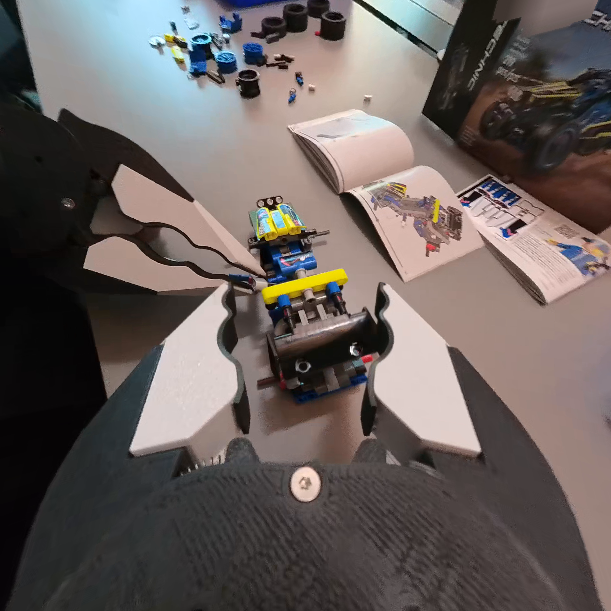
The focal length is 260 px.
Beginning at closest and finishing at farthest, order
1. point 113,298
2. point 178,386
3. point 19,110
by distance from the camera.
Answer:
point 178,386 < point 19,110 < point 113,298

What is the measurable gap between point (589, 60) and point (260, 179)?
1.008 feet

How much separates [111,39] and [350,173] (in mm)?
487

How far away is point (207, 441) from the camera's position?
6.5cm

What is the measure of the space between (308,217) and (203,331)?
21.3 cm

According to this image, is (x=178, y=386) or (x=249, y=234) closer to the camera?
(x=178, y=386)

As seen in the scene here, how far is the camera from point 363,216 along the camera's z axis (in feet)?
0.91

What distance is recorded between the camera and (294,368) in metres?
0.14

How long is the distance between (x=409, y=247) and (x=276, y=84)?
0.33 meters

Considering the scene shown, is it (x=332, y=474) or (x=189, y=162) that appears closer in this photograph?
(x=332, y=474)

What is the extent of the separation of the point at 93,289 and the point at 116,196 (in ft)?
0.19

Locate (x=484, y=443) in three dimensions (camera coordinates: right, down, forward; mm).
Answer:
(42, 33, 60)

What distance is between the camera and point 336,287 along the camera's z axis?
160 mm

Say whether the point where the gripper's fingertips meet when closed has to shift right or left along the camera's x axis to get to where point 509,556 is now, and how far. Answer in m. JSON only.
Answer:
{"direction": "right", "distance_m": 0.033}

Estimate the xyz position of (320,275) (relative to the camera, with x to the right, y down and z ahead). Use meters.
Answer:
(0.010, -0.020, 0.165)

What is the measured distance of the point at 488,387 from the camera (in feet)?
0.24

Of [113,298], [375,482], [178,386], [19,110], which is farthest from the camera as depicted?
[113,298]

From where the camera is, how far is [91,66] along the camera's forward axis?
384 mm

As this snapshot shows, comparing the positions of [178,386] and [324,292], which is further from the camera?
[324,292]

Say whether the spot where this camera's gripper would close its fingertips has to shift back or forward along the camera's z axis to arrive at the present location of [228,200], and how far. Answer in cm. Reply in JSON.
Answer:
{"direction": "forward", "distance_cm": 12.9}

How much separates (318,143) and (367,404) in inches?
10.97

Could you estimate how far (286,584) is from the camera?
0.04 meters

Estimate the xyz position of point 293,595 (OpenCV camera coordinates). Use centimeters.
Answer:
(-0.2, 4.2, 3.8)

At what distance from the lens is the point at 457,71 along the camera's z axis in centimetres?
29.6

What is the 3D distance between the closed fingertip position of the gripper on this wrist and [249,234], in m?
0.14

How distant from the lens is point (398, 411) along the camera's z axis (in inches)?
2.65

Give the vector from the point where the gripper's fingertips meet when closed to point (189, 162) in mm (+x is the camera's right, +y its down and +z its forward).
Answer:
(-138, -156, 153)
